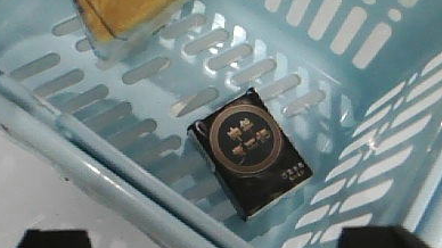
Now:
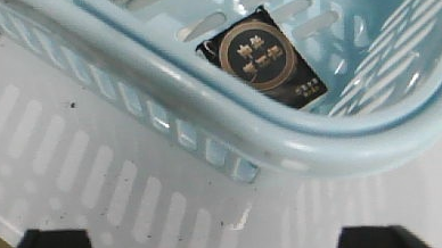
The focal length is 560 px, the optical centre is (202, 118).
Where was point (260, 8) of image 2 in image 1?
[250, 90]
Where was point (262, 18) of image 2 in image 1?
[252, 101]
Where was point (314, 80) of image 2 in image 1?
[300, 164]
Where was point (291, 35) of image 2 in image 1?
[279, 114]
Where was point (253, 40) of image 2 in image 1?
[243, 122]
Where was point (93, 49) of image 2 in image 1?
[88, 186]
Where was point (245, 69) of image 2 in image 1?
[234, 152]
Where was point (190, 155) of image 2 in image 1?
hidden
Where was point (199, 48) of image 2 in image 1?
[191, 128]
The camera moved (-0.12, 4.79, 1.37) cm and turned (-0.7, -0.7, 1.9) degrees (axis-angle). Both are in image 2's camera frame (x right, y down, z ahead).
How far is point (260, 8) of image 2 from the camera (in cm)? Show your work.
Same point in image 1: (250, 90)
Lens distortion: small
Corrected for the turn = (250, 90) rotated by (0.7, 0.7, -1.9) degrees = (256, 81)
Parallax in y = 81 - 8 = 73 px
Pixels from centre = 81 - 118 = -37 px
Depth = (focal length · move down - pixels from centre · move ahead) / parallax = (560 · 4.79 - (-37) · 1.37) / 73 = (2682.4 - (-50.69)) / 73 = 2733.09 / 73 = 37.4 cm
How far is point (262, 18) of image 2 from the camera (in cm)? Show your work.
Same point in image 1: (252, 101)
Lens distortion: small
Corrected for the turn = (252, 101) rotated by (0.7, 0.7, -1.9) degrees = (258, 92)
Parallax in y = 92 - 18 = 74 px
Pixels from centre = 92 - 118 = -26 px
Depth = (focal length · move down - pixels from centre · move ahead) / parallax = (560 · 4.79 - (-26) · 1.37) / 74 = (2682.4 - (-35.62)) / 74 = 2718.02 / 74 = 36.7 cm
